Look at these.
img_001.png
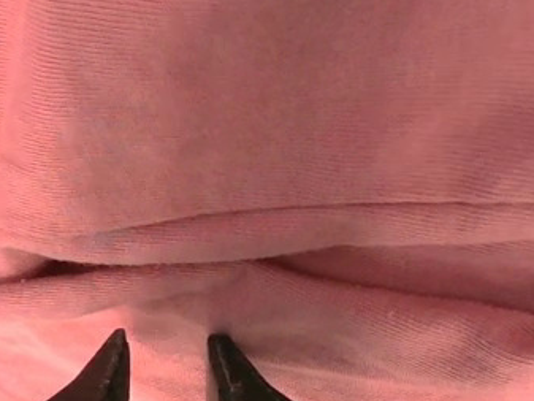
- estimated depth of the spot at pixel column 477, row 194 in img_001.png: 9.6 cm
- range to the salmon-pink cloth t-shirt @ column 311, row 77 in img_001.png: 9.3 cm
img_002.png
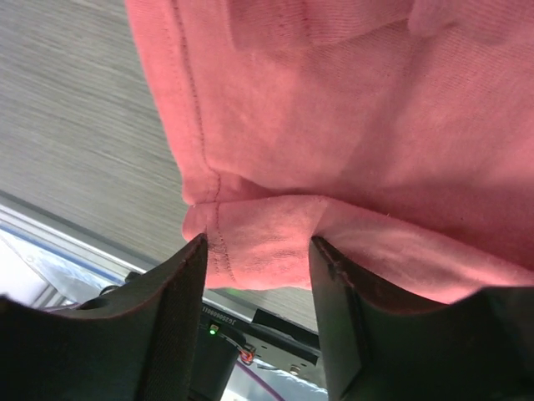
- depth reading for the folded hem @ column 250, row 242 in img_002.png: 15.1 cm
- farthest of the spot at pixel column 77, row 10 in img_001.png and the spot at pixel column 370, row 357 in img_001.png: the spot at pixel column 370, row 357 in img_001.png
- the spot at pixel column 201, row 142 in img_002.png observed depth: 13.4 cm
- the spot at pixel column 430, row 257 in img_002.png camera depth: 12.3 cm
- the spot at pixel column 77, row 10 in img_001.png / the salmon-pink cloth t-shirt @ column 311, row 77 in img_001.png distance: 3.5 cm
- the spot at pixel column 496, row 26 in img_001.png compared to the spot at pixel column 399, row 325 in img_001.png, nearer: the spot at pixel column 496, row 26 in img_001.png
